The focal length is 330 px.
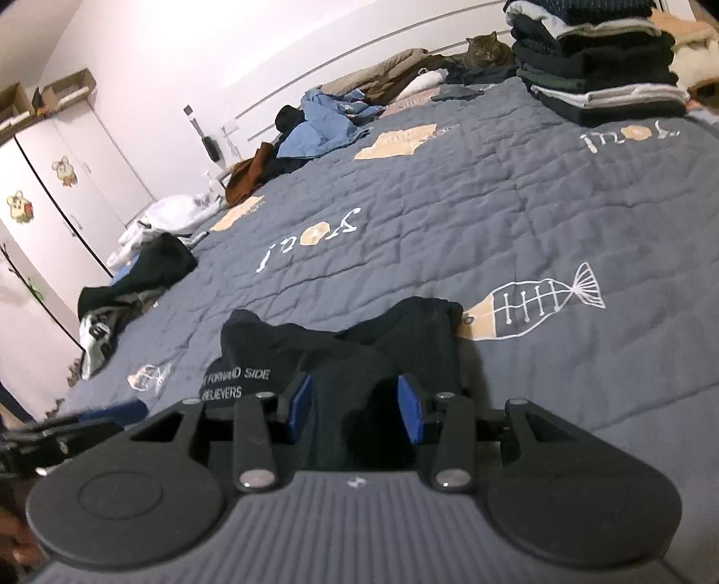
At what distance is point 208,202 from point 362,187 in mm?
1028

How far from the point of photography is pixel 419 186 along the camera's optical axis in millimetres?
498

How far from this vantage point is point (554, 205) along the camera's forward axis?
308 mm

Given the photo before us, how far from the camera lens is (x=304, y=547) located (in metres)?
0.039

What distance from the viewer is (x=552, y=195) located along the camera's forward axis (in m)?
0.320

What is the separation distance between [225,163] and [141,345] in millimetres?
1771

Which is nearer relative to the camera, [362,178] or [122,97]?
[362,178]

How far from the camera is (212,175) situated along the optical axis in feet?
6.653

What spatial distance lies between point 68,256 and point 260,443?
7.893 feet

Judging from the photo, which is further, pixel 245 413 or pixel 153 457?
pixel 245 413

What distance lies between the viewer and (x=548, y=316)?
0.734ft

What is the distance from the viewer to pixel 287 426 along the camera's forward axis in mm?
93

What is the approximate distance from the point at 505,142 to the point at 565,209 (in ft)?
0.821

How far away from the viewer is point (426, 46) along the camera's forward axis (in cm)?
121.7

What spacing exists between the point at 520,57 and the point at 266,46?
144.7 cm

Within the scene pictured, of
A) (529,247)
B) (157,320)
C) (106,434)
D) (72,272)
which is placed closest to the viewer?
(106,434)

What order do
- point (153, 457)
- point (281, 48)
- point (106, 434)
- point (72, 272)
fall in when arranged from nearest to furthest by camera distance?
point (153, 457) → point (106, 434) → point (281, 48) → point (72, 272)

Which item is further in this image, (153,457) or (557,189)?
(557,189)

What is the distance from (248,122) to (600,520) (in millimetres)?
2116

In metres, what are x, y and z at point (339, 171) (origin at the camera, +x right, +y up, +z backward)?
(-0.039, 0.321, -0.778)

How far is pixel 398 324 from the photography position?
0.252m

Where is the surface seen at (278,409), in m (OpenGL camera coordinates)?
(-0.024, -0.033, -0.098)

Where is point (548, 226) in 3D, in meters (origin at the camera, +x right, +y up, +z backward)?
(0.192, 0.076, -0.291)
